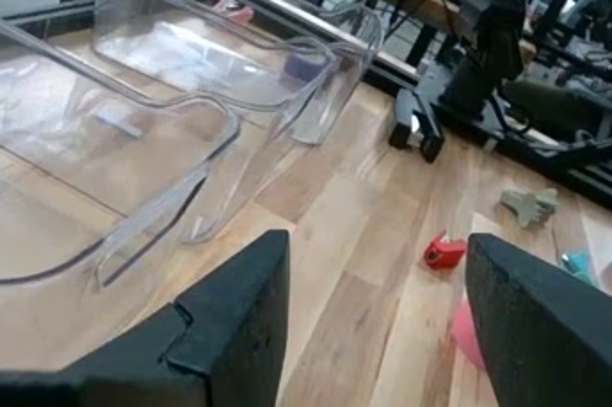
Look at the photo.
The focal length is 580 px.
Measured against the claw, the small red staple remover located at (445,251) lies right.
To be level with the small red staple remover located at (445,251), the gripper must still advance 30.4 cm.
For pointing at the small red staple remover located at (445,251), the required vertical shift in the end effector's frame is down.
